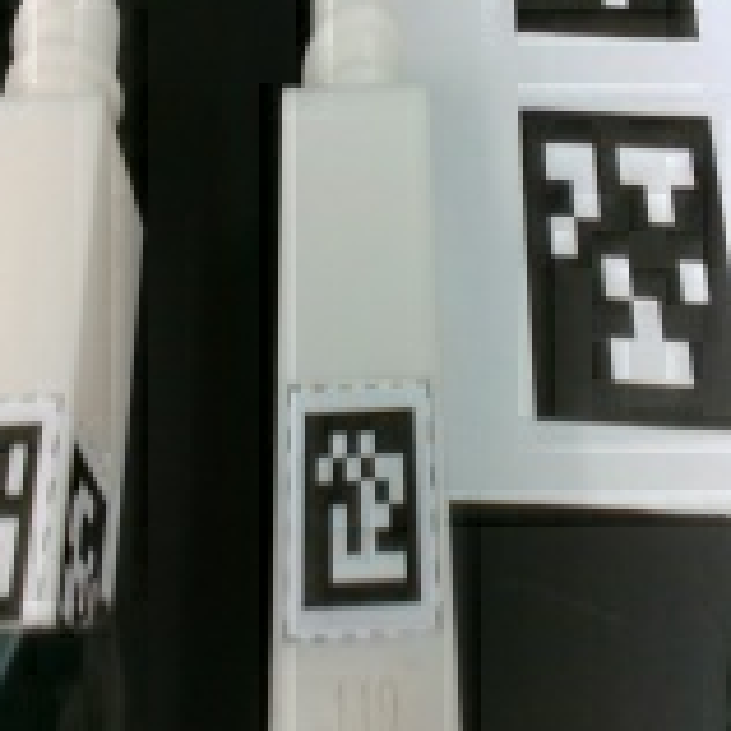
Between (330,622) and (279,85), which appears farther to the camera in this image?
(279,85)

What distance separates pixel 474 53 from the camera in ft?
0.613

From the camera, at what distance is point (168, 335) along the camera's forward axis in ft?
0.549

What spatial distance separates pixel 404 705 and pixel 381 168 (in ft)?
0.189

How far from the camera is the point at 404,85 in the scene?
0.484 feet

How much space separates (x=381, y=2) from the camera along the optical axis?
0.160 meters

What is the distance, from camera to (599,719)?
14.6cm

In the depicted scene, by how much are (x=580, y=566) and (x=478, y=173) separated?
0.191 ft

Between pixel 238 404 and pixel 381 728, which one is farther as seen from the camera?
pixel 238 404

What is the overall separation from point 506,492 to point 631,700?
0.033m

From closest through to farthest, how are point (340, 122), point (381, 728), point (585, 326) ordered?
1. point (381, 728)
2. point (340, 122)
3. point (585, 326)

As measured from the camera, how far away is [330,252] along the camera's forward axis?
13.8cm

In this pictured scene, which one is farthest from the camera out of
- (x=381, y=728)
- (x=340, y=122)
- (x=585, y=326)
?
(x=585, y=326)

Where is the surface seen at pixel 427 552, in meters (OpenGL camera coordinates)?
(0.010, -0.018, -0.123)

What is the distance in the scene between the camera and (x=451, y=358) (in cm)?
16.5

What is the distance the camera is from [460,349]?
0.166 meters

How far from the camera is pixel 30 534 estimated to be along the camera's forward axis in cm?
12.5

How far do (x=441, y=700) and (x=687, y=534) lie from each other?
2.69 inches

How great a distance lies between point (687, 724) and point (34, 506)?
124 mm

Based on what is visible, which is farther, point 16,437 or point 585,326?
point 585,326

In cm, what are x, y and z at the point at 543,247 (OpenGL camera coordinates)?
(4.2, 1.6, -17.2)

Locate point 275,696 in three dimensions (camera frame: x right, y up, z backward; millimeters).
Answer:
(-14, -30, -119)
